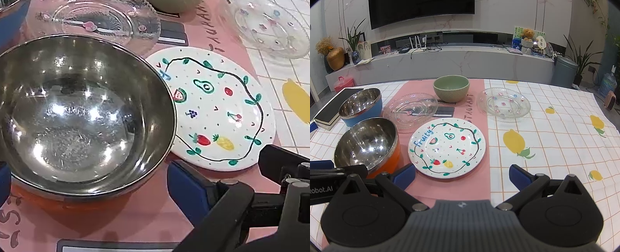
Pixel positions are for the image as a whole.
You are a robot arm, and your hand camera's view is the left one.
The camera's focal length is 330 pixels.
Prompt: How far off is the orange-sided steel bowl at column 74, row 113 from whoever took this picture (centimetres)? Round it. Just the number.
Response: 24

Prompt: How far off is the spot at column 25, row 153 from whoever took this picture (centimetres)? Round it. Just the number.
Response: 21

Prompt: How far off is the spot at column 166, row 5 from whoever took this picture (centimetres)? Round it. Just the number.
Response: 39

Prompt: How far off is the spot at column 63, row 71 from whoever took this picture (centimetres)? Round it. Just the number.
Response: 24

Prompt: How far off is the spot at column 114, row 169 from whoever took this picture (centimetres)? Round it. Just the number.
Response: 23

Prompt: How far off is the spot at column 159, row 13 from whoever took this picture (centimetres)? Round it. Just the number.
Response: 40

